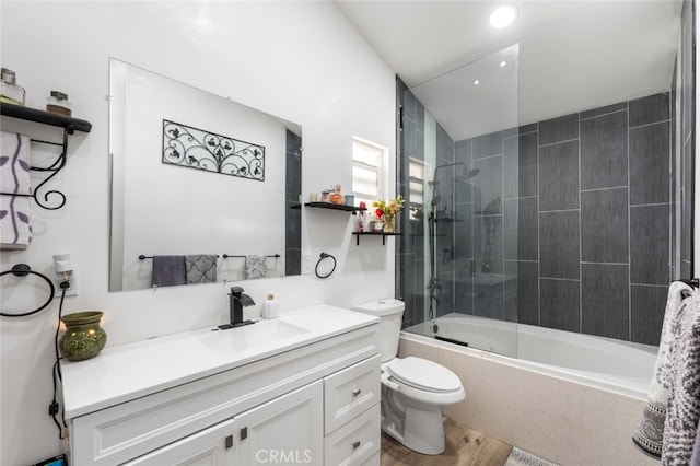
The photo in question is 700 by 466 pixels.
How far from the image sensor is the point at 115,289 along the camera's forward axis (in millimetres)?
1135

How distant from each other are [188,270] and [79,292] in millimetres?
373

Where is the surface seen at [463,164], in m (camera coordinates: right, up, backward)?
(0.95, 0.57, -2.42)

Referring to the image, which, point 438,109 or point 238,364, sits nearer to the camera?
point 238,364

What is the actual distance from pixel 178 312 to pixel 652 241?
341 centimetres

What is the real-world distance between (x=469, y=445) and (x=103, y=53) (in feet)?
9.13

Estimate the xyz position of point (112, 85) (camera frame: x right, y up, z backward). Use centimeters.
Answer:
(-93, 58, -114)

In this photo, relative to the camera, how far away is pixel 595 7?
5.64 ft

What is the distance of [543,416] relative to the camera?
1.74 meters

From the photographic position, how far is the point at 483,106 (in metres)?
2.27

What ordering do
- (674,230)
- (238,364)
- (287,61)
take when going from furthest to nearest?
(674,230) > (287,61) > (238,364)

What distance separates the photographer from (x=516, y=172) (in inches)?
89.1

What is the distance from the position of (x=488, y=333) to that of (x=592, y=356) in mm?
1074

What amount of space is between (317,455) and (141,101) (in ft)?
5.49

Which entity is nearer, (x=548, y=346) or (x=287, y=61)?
(x=287, y=61)

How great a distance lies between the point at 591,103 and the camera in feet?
8.44

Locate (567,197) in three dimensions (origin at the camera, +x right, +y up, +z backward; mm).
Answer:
(2079, 340, -2770)

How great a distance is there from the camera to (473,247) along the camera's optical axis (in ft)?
7.77

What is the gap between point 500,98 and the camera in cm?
217

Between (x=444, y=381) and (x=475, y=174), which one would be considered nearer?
(x=444, y=381)

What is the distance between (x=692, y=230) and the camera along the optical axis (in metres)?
1.35

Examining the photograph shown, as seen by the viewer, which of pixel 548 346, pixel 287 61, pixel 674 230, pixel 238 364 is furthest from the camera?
pixel 548 346

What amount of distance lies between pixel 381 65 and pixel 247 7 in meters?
1.19
